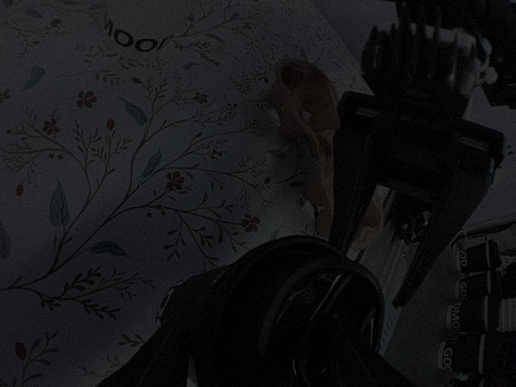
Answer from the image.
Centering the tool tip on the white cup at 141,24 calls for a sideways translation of 3 inches left.
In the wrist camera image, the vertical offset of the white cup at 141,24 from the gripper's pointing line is 5 inches up.
